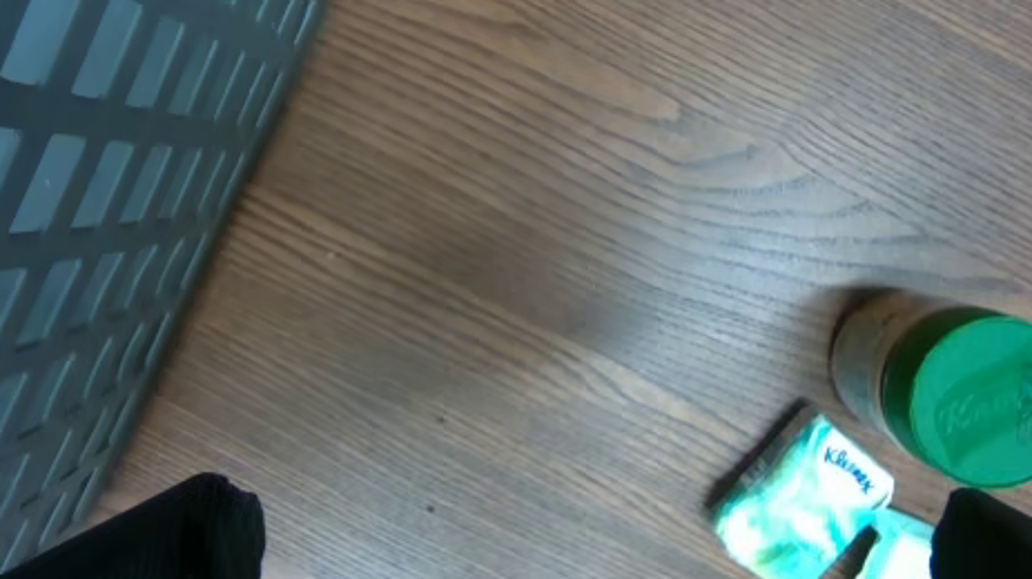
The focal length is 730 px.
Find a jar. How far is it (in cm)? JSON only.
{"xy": [955, 375], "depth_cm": 26.3}
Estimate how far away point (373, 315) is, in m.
0.342
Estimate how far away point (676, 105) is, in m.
0.338
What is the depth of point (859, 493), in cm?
32.2
